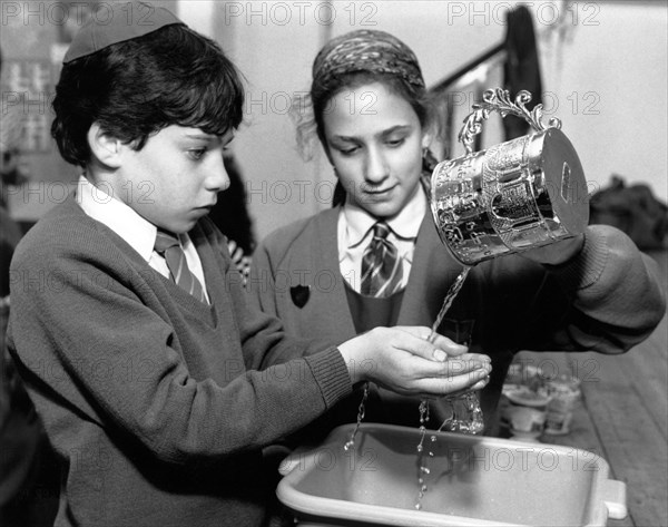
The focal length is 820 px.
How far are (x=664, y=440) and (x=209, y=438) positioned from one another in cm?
144

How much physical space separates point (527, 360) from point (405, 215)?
1611mm

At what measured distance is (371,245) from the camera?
1.32m

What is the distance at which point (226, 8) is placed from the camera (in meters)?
3.21

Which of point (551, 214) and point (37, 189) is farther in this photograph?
point (37, 189)

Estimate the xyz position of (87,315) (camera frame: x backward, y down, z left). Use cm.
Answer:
(-91, 6, 27)

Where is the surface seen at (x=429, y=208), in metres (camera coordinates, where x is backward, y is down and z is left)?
(-1.31, -0.09, -0.15)

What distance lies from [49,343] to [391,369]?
0.39m

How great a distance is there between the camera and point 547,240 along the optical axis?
913 mm

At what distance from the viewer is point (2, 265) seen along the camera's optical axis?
5.79ft

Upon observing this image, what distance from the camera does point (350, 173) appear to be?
4.14 feet

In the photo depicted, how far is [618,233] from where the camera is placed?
3.67 feet

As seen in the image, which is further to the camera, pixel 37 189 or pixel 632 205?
pixel 632 205

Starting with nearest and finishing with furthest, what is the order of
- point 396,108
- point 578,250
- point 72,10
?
point 578,250
point 396,108
point 72,10

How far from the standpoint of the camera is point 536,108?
3.13 ft

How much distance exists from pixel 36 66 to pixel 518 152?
2251 mm

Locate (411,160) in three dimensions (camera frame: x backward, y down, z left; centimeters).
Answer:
(-125, -16, -12)

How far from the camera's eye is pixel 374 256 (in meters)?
1.31

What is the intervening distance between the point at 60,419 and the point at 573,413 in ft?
5.28

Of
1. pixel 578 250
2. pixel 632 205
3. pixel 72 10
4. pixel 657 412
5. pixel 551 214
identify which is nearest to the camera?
pixel 551 214

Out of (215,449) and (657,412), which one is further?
(657,412)

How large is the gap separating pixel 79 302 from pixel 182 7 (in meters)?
2.28

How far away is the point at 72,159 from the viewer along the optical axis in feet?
3.63
